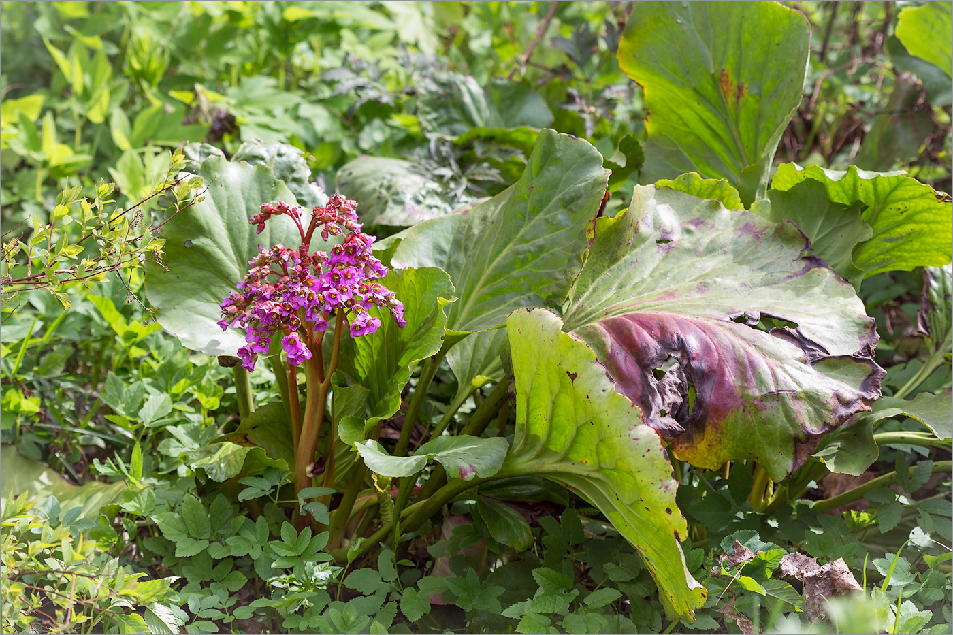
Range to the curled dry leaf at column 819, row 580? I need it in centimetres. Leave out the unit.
65.1
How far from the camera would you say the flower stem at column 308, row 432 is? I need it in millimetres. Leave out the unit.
691
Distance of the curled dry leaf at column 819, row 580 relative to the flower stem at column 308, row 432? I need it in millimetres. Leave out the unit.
327
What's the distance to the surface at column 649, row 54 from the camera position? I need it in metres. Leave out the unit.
0.831
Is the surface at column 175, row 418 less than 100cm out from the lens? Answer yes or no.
Yes.
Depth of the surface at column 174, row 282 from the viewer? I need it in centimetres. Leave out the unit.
69.5
